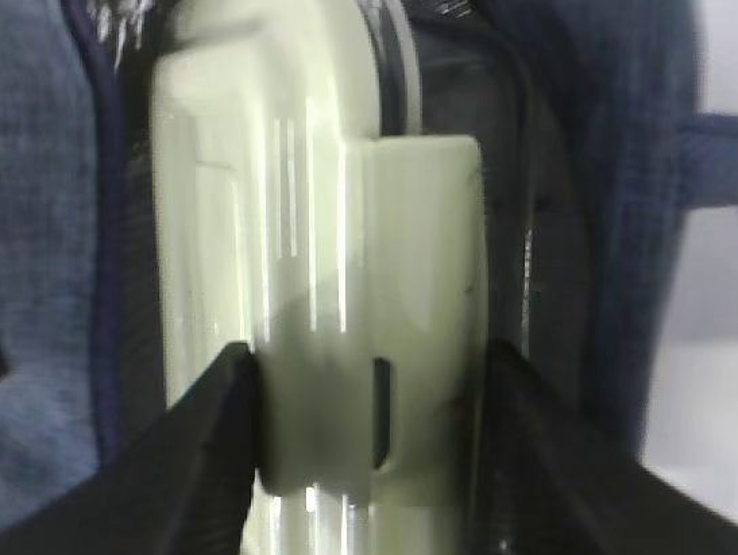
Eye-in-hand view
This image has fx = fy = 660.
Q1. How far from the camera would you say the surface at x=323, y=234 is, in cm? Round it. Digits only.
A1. 9

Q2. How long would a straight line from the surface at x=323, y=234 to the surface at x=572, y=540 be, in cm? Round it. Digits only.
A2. 5

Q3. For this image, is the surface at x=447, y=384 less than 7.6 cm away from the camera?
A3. Nope.

